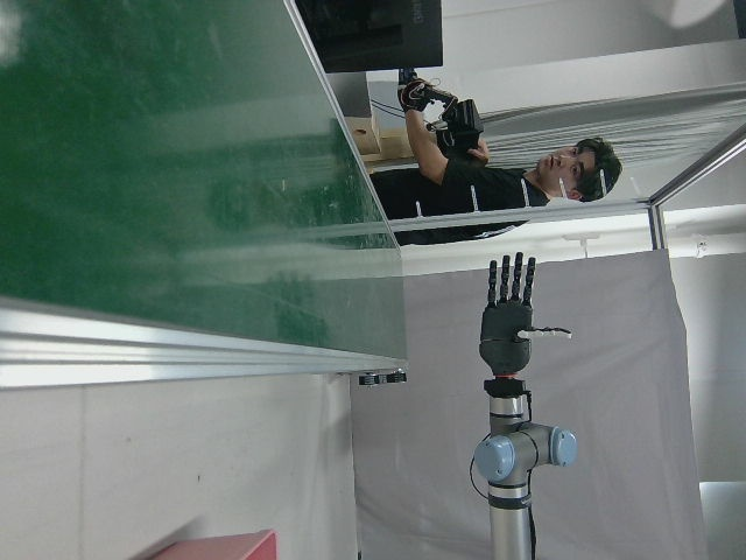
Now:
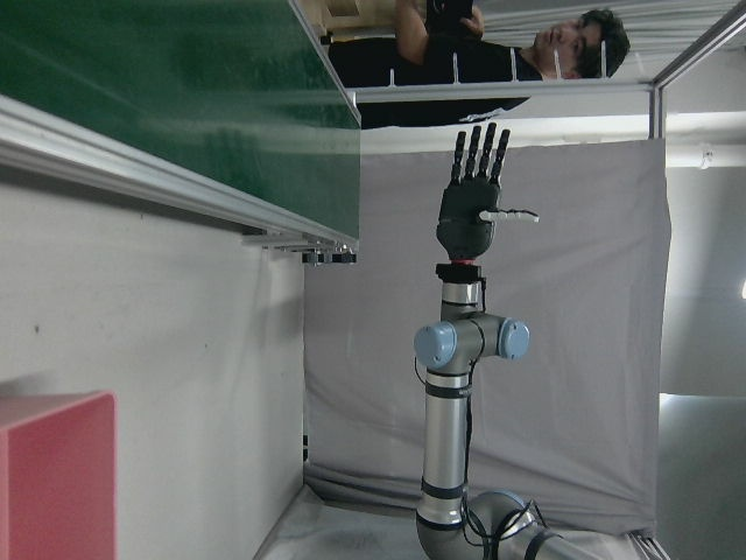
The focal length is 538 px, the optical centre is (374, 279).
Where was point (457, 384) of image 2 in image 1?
[518, 494]
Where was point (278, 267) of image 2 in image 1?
[332, 389]
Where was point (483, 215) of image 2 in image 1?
[521, 334]
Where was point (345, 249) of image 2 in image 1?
[398, 370]
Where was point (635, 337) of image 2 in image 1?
[668, 433]
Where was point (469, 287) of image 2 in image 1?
[514, 400]
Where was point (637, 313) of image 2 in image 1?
[666, 410]
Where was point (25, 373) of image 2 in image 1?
[192, 518]
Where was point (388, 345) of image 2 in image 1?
[435, 456]
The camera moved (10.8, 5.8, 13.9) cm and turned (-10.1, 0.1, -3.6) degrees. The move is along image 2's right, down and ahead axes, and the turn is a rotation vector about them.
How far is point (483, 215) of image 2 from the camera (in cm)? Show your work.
Same point in image 1: (521, 334)
Lens distortion: small
Without the rotation = (521, 334) rotated by (10.1, -0.1, 3.6) degrees = (519, 248)
Disparity in x = 519 - 483 = 36 px
Pixels from centre = 519 - 374 = 145 px
Depth = (focal length * move right - pixels from centre * move ahead) / disparity = (538 * 10.8 - 145 * 13.9) / 36 = (5810.4 - 2015.5) / 36 = 3794.9 / 36 = 105.4 cm
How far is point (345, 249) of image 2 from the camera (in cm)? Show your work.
Same point in image 1: (398, 370)
Lens distortion: small
Without the rotation = (398, 370) rotated by (10.1, -0.1, 3.6) degrees = (394, 276)
Disparity in x = 394 - 345 = 49 px
Pixels from centre = 394 - 374 = 20 px
Depth = (focal length * move right - pixels from centre * move ahead) / disparity = (538 * 10.8 - 20 * 13.9) / 49 = (5810.4 - 278) / 49 = 5532.4 / 49 = 112.9 cm
